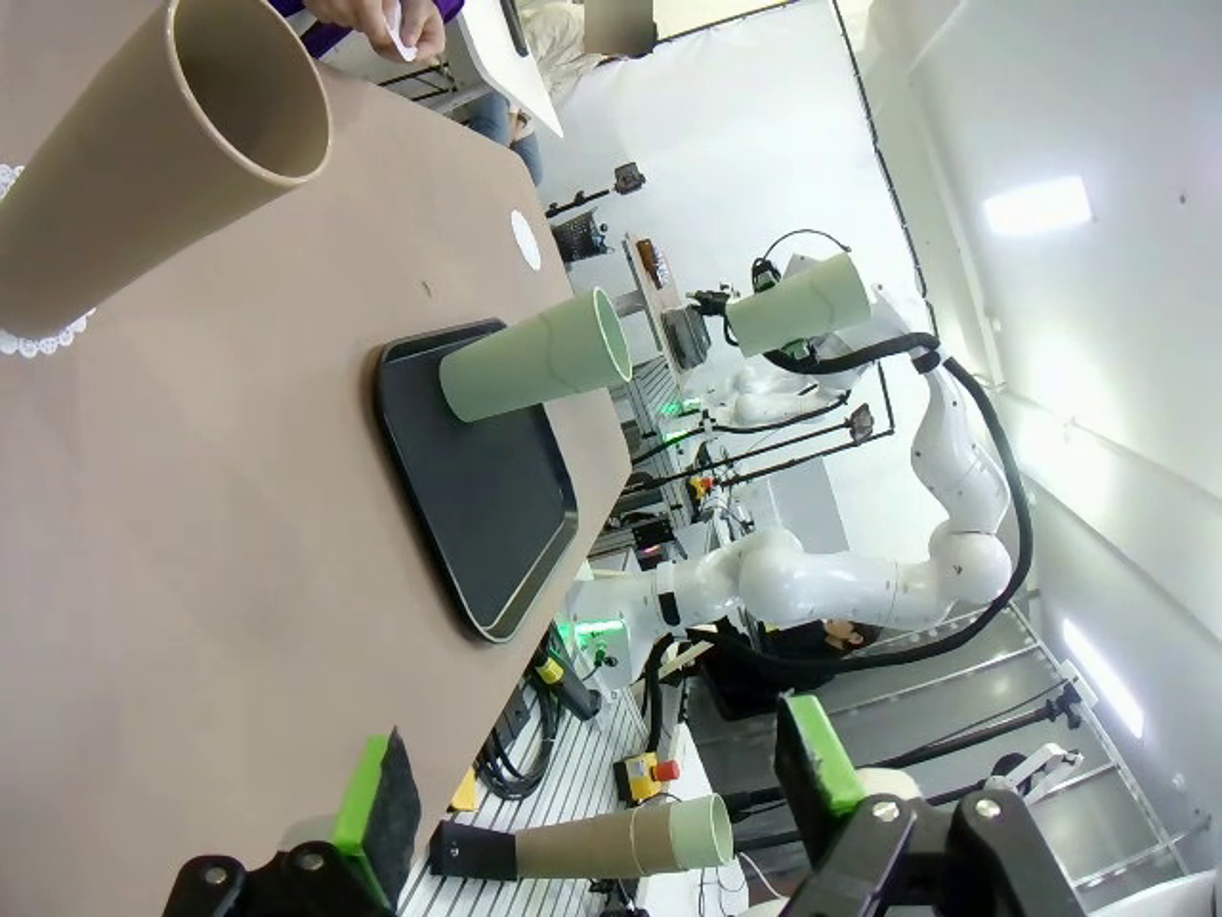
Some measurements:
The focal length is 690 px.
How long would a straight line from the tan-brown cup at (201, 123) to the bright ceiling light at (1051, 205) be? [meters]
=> Approx. 3.349 m
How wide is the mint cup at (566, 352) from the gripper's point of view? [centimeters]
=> Approx. 6.8 cm
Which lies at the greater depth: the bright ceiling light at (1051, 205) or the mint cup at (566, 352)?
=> The bright ceiling light
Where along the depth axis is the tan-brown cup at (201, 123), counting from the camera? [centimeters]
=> Approx. 15.0 cm
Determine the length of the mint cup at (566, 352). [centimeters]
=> Approx. 16.7 cm
